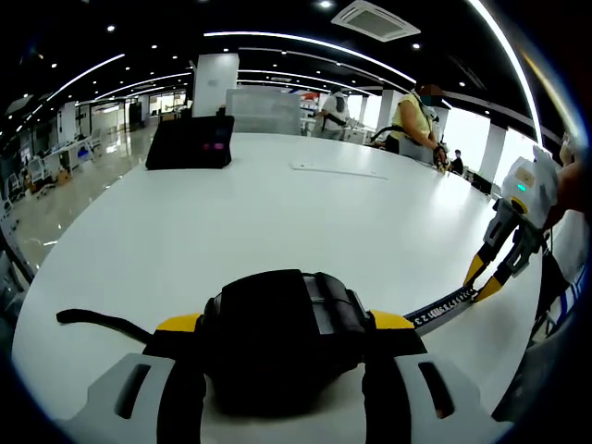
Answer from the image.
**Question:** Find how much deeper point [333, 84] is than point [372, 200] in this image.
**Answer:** 193.4 in.

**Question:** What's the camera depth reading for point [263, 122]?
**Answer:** 42.6 in.

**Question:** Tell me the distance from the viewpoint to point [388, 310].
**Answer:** 6.6 in.

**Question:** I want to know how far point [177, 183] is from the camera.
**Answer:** 13.5 in.

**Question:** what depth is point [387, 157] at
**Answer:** 36.5 in.

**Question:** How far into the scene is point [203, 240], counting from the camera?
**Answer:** 8.6 in.

